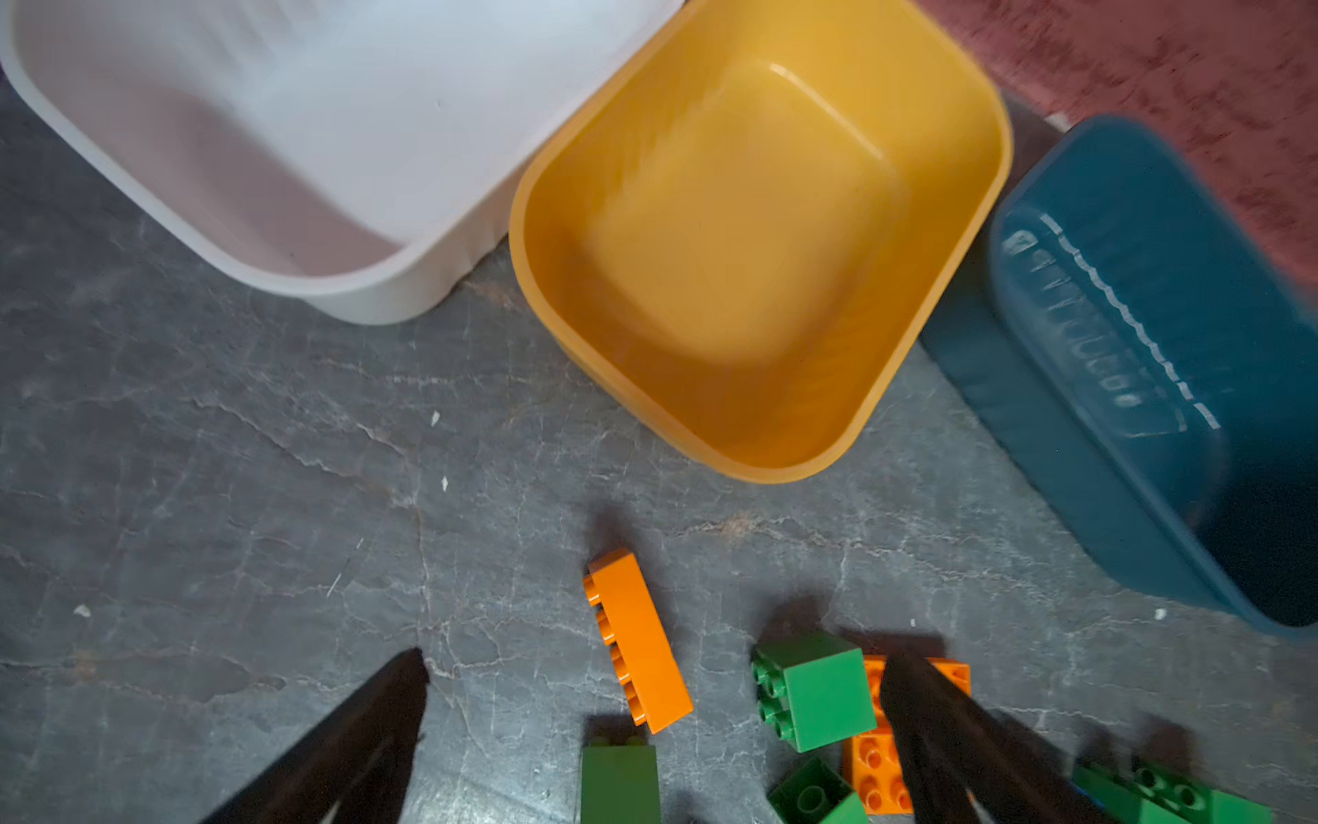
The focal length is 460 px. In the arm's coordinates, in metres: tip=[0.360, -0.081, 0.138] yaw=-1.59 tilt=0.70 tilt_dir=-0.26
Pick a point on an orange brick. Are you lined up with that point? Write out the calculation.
Orange brick: pixel (637, 639)
Spot straight below the gripper: (601, 594)
Error right in the picture ≈ 0.015 m
Error up in the picture ≈ -0.018 m
Picture right, in the arm's axes = (cos(yaw), sin(yaw)) = (cos(-1.59), sin(-1.59)) = (-0.019, -1.000)
Picture up, in the arm's axes = (-sin(yaw), cos(yaw)) = (1.000, -0.019)
Move = error right × picture right + error up × picture up = 0.015 × (-0.019, -1.000) + (-0.018) × (1.000, -0.019) = (-0.018, -0.015) m
Target = tip + move = (0.360, -0.081) + (-0.018, -0.015) = (0.342, -0.096) m
Distance to move = √((-0.018)² + (-0.015)²) = 0.023 m
Lined up (within 0.02 m)? 0.023 ≥ 0.02, so no
